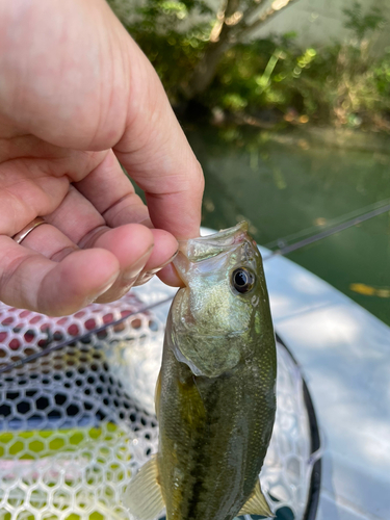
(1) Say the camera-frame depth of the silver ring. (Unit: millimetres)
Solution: 249
